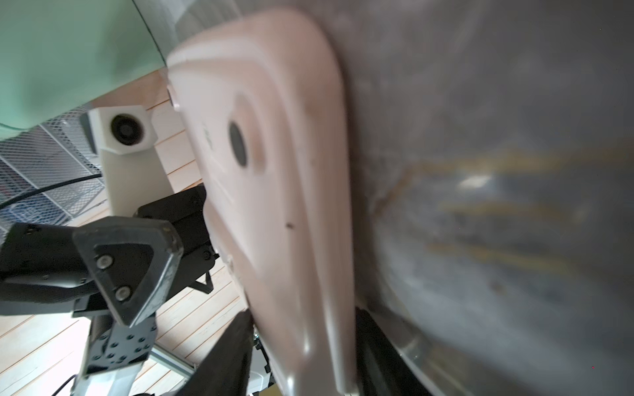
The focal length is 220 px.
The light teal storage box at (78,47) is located 24.9 centimetres from the end effector's fingertips.
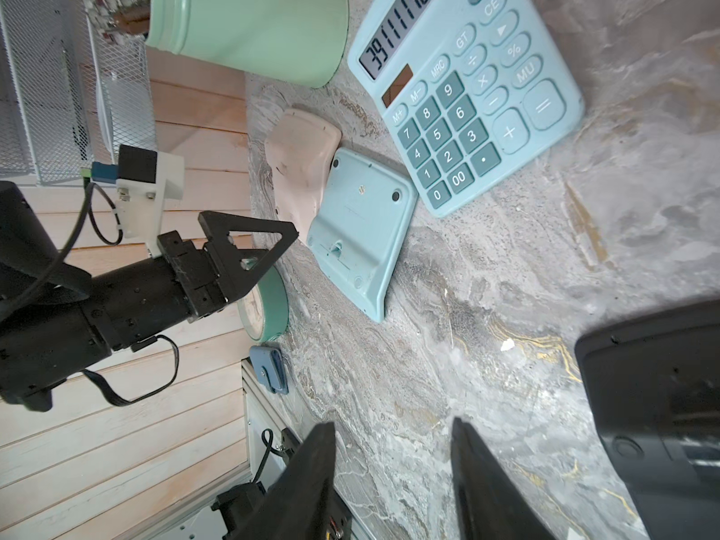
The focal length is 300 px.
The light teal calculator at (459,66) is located 20.8 centimetres from the end effector's fingertips.
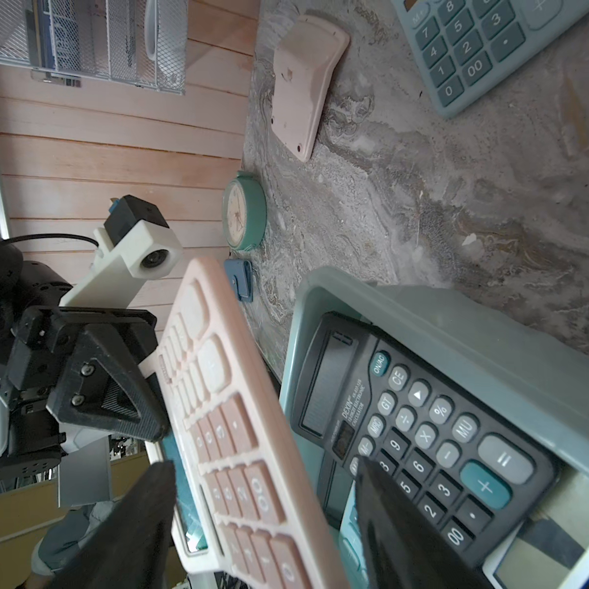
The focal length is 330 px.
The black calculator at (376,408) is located 15.5 centimetres from the end effector's fingertips.
